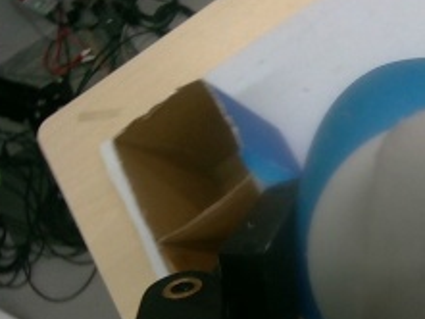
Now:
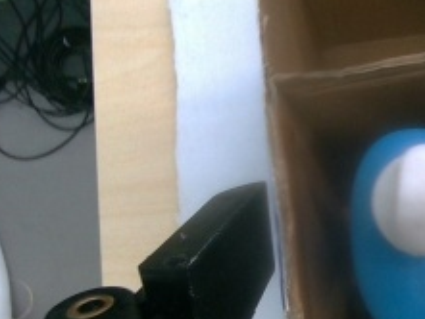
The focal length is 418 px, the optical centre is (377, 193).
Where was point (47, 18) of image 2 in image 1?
[38, 186]
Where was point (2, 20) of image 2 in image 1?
[6, 201]
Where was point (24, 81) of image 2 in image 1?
[42, 239]
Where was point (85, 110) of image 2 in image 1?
hidden
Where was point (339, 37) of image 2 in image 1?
[218, 161]
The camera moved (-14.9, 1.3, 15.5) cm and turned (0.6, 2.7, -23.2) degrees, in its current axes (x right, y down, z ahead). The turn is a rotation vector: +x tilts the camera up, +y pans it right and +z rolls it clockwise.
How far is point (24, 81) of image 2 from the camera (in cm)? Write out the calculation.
In image 1: (42, 239)
Lens distortion: too large to triangulate
Estimated depth ~ 99.8 cm
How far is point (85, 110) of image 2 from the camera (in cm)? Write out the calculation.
In image 1: hidden, so can't triangulate
Estimated depth ~ 98.3 cm
